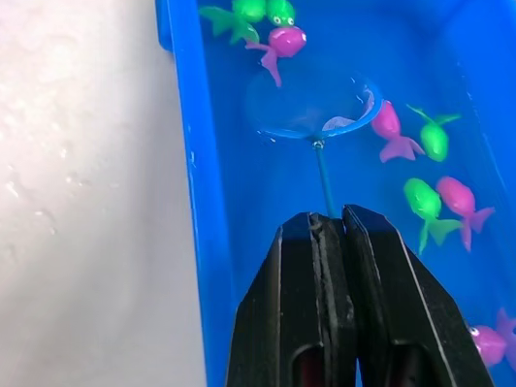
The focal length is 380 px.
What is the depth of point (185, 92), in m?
0.142
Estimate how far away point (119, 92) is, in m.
0.193
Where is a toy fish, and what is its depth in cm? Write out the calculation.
Position in the image: (426, 205)
Edge pixels: (427, 184), (441, 244)
Span in pixels = √((441 - 427)² + (244 - 184)²) = 62 px
Real span ≈ 3.3 cm
Depth = focal length · real span / span in pixels = 380 · 3.3 / 62 = 20.2 cm
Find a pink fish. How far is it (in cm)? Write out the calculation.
Position in the image: (285, 40)
Edge pixels: (263, 64), (302, 31)
Span in pixels = √((302 - 263)² + (64 - 31)²) = 51 px
Real span ≈ 2.8 cm
Depth = focal length · real span / span in pixels = 380 · 2.8 / 51 = 20.9 cm
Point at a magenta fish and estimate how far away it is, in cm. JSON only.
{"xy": [400, 146], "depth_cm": 21.4}
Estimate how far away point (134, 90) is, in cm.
19.5
